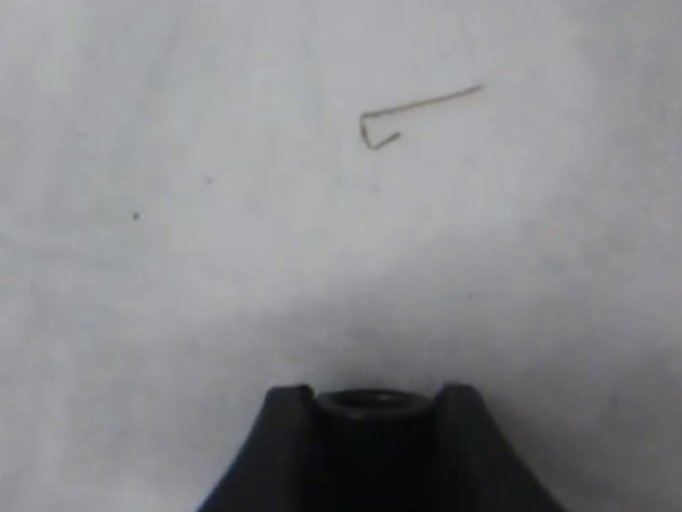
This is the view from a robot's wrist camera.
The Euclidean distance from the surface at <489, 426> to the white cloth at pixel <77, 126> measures 0.079 metres.
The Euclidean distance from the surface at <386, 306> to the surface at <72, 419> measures 0.054 metres.
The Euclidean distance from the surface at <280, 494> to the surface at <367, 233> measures 0.050 metres.
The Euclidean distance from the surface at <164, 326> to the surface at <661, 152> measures 0.081 metres.
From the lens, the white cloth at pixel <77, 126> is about 0.129 metres away.
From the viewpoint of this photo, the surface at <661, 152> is 0.119 metres away.
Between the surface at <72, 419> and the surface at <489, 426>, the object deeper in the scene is the surface at <72, 419>.
